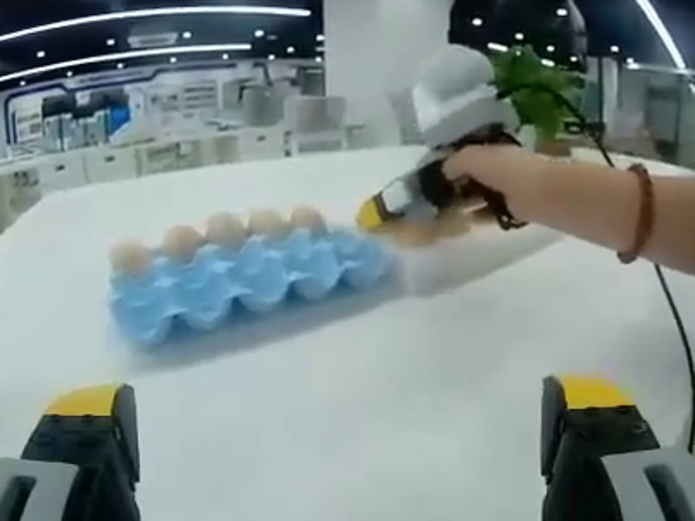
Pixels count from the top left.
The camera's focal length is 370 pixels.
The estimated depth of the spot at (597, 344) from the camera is 22.8 centimeters.
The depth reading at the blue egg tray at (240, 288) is 26.2 centimeters.
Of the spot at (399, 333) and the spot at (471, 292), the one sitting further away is the spot at (471, 292).
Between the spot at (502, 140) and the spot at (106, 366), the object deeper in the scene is the spot at (502, 140).
